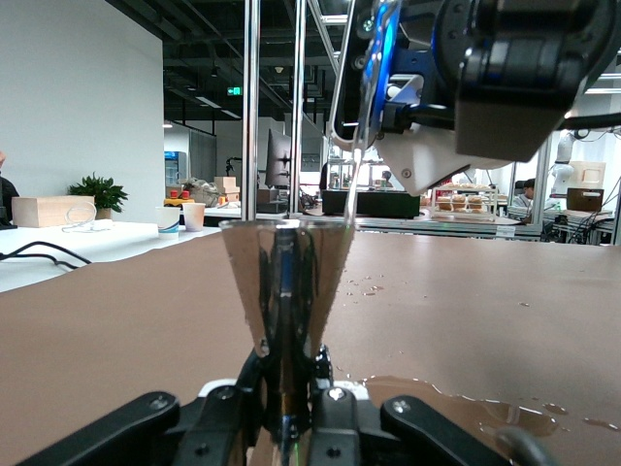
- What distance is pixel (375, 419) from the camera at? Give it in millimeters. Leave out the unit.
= 113
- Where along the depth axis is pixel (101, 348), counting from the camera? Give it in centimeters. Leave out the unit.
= 34
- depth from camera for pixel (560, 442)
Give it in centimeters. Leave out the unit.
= 23
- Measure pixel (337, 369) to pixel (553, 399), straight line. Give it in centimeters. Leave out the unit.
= 16
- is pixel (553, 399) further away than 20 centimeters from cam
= Yes
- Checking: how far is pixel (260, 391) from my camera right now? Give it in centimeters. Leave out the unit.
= 13
